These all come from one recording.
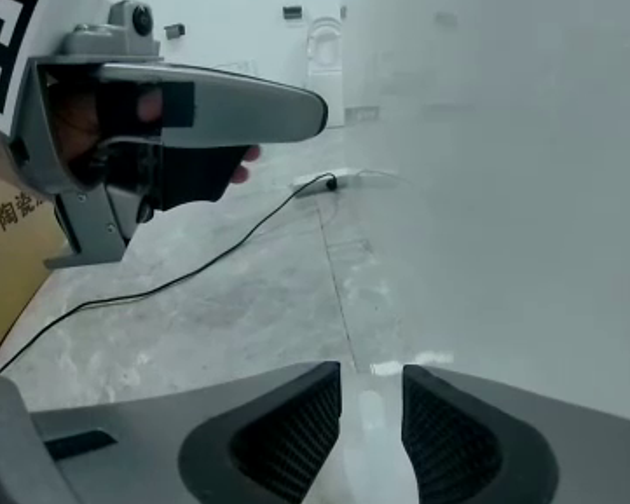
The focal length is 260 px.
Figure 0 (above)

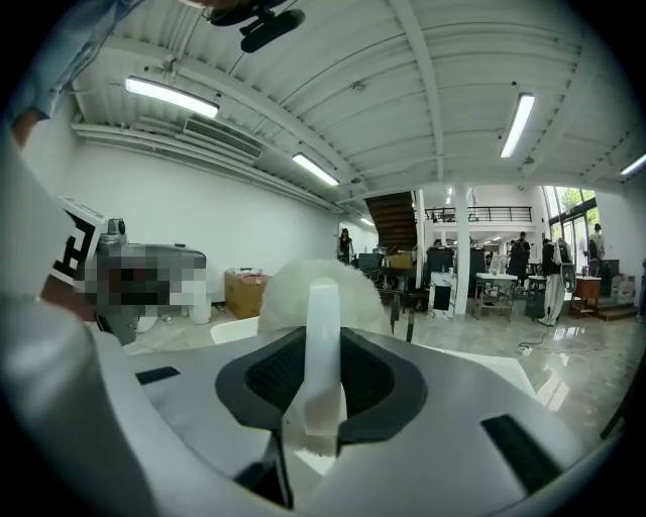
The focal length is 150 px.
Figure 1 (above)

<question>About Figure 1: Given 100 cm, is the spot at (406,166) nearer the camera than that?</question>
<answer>no</answer>
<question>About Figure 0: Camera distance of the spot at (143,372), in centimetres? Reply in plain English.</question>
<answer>Depth: 40.7 cm.</answer>
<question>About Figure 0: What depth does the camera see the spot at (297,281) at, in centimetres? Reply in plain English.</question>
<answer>Looks like 54.2 cm.</answer>
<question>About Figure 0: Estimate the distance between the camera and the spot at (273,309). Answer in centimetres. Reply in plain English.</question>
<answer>The camera is 49.1 cm from the spot at (273,309).</answer>
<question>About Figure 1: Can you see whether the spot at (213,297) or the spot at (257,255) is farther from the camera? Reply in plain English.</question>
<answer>It's the spot at (257,255).</answer>
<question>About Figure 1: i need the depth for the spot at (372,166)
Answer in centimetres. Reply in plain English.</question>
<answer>Roughly 285.9 cm.</answer>
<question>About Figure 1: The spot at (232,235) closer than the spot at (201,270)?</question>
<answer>no</answer>
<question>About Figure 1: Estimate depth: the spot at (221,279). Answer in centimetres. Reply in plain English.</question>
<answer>The depth is 261.0 cm.</answer>
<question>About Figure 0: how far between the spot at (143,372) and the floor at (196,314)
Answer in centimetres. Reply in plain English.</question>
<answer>About 13.9 cm apart.</answer>
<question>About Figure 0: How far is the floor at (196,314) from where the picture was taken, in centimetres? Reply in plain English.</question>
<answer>Close to 50.0 cm.</answer>
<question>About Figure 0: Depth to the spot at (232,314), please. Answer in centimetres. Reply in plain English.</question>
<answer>I'd estimate 49.0 cm.</answer>
